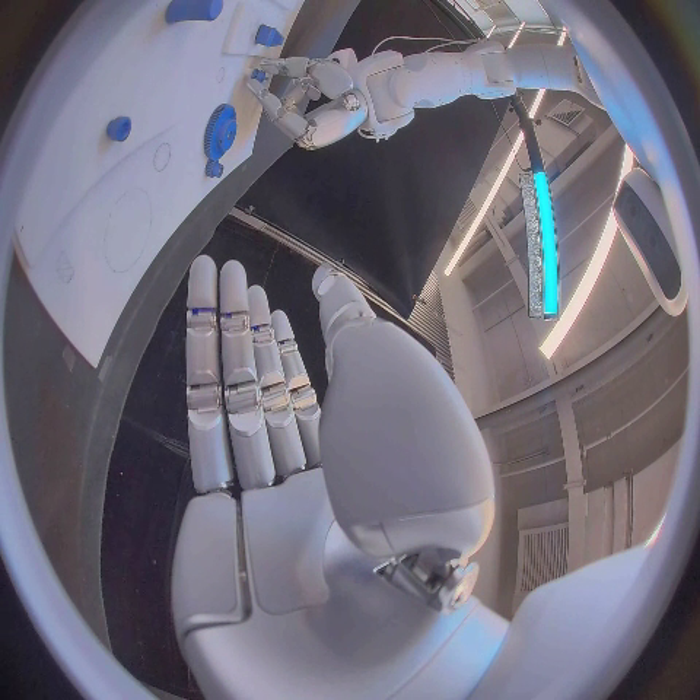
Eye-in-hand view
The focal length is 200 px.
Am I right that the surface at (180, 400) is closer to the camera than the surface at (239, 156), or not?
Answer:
No
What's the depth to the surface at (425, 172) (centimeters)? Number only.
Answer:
76.1
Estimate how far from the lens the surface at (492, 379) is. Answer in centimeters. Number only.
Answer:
219.3
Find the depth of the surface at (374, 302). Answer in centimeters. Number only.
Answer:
114.6
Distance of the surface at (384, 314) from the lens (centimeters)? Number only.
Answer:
116.6
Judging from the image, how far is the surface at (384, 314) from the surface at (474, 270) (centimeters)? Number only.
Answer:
240.8
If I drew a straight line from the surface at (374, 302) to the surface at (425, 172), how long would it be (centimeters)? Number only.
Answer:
64.2
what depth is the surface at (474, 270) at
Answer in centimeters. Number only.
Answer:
254.9
